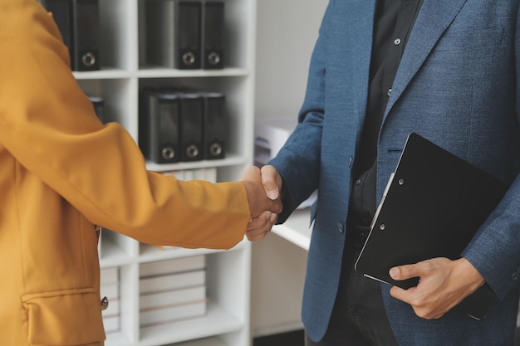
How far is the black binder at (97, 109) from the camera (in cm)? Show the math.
Edge pixels: (92, 96), (104, 123)
Real span ≈ 10.8 cm
Span in the image = √((104 − 92)² + (123 − 96)²) = 30 px
Focal length ≈ 720 px
Depth = focal length × real span / span in the image = 720 × 10.8 / 30 = 259.2 cm
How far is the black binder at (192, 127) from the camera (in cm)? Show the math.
Edge pixels: (191, 92), (191, 161)
Real span ≈ 27.2 cm
Span in the image = 161 − 92 = 69 px
Depth = focal length × real span / span in the image = 720 × 27.2 / 69 = 283.8 cm
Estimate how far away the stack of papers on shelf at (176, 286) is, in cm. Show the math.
Edge pixels: (172, 259), (172, 321)
Real span ≈ 26.9 cm
Span in the image = 321 − 259 = 62 px
Depth = focal length × real span / span in the image = 720 × 26.9 / 62 = 312.4 cm
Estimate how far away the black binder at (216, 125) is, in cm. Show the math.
Edge pixels: (214, 92), (214, 159)
Real span ≈ 26.9 cm
Span in the image = 159 − 92 = 67 px
Depth = focal length × real span / span in the image = 720 × 26.9 / 67 = 289.1 cm
